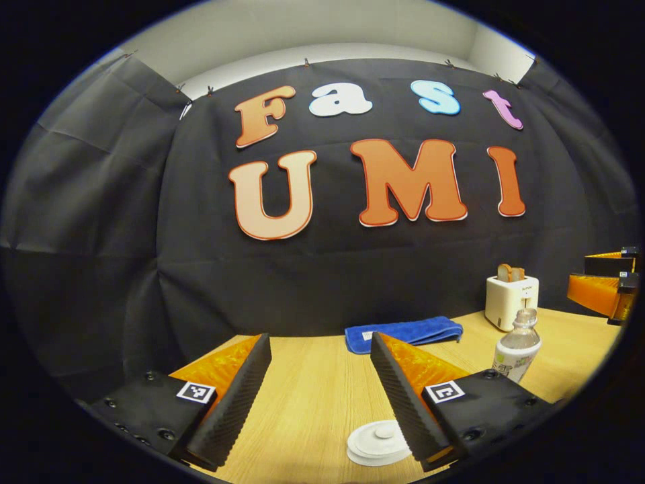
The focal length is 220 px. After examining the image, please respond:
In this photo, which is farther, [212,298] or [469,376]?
[212,298]

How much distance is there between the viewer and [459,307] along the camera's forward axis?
23.60 inches

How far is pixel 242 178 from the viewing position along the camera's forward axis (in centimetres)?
68.2

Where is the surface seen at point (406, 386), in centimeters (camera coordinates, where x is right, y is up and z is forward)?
(4.1, -7.9, 7.5)

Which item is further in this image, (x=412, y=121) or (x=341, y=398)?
(x=412, y=121)

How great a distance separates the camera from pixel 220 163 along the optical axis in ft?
2.31

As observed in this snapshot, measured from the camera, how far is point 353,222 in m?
0.64

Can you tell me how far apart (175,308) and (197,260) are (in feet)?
0.74

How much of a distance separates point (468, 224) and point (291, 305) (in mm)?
652

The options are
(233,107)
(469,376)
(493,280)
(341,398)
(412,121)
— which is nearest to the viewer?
(469,376)

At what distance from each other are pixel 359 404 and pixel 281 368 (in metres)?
0.25

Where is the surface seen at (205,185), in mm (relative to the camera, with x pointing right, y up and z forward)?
(-434, 240, 695)

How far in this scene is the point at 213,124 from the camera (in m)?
0.69

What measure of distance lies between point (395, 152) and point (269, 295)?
2.190ft

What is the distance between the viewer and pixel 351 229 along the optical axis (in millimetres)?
638

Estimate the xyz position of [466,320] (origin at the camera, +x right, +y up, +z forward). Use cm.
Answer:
(50.5, -30.9, 58.1)

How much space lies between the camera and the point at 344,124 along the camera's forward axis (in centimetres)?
63.9

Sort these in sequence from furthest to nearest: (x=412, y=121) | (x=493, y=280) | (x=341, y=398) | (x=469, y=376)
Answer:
(x=412, y=121)
(x=493, y=280)
(x=341, y=398)
(x=469, y=376)

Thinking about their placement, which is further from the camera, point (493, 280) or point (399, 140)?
point (399, 140)

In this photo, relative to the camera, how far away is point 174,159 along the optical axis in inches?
25.76

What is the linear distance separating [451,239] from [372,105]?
599 mm

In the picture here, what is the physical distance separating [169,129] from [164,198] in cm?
38.9

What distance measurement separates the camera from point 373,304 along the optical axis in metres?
0.64
